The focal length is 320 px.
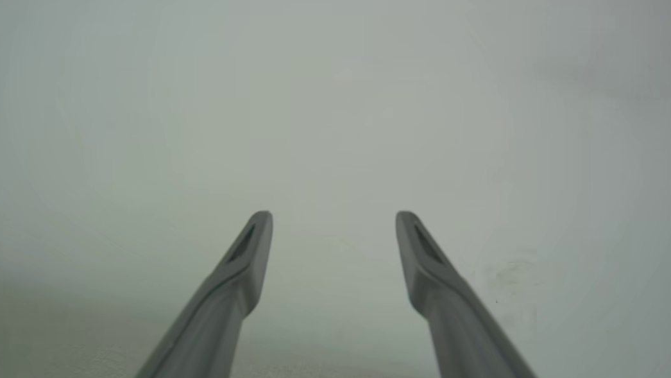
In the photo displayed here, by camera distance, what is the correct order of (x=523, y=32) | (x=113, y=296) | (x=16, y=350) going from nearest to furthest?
(x=16, y=350) → (x=523, y=32) → (x=113, y=296)

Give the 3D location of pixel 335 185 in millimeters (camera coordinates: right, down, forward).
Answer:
(-1, -7, 546)

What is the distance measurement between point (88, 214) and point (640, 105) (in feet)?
3.255

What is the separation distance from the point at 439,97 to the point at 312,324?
0.464 meters

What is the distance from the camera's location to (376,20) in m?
0.501

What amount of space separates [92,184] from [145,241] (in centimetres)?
14.7

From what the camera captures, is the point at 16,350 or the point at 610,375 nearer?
the point at 16,350

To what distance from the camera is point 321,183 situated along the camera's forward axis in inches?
21.55

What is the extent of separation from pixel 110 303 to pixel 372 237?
552 millimetres

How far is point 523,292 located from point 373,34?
0.516 m

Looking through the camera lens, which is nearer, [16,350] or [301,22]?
[16,350]

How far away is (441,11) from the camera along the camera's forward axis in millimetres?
494

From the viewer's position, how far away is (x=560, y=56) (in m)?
0.493

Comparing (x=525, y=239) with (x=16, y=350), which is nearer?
(x=16, y=350)

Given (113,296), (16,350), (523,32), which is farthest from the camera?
(113,296)

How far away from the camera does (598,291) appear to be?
0.548m

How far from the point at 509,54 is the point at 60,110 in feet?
2.587

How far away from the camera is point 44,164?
1.911 feet

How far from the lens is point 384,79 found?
1.685 feet

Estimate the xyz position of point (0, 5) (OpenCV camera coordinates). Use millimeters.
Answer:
(-618, -340, 540)

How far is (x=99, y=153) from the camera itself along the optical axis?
0.569 metres

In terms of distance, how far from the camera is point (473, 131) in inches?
20.39

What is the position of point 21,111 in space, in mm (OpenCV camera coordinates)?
(-600, -149, 569)
